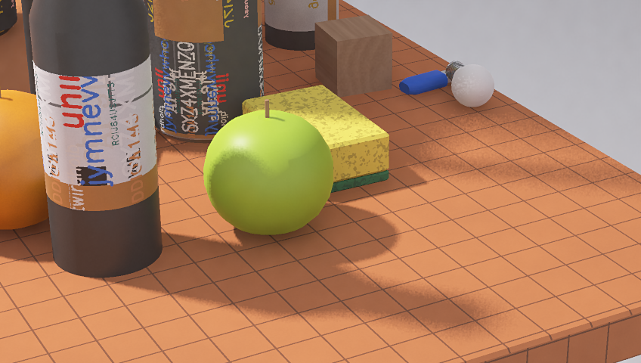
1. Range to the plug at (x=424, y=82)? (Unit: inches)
39.9 inches
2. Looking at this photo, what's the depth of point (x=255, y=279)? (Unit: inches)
31.0 inches
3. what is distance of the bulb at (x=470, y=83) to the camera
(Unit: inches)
38.5 inches
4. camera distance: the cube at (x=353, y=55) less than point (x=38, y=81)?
no
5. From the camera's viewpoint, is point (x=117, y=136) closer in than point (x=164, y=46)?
yes
